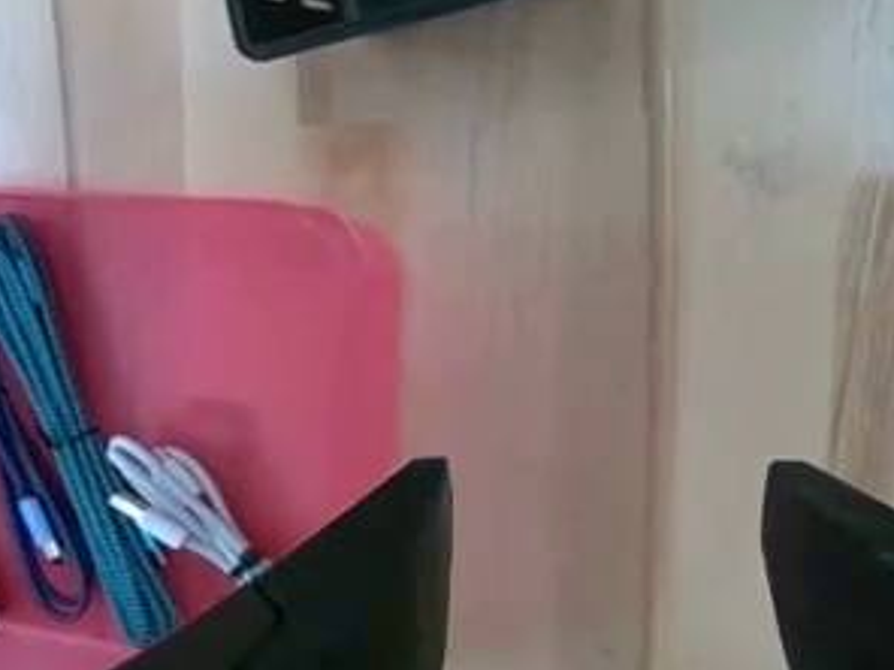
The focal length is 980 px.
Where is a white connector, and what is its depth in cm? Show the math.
Pixel: (167, 499)
Edges: (150, 538), (212, 476)
Apparent size = sqrt((212 - 150)**2 + (538 - 476)**2) = 88 px
Real size ~ 3.0 cm
Distance from the camera = focal length * real size / apparent size = 980 * 3.0 / 88 = 33.4 cm
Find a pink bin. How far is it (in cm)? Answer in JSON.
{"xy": [4, 427], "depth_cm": 36.0}
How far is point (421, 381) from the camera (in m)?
0.33
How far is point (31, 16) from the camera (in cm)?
35.0
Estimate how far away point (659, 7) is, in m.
0.30
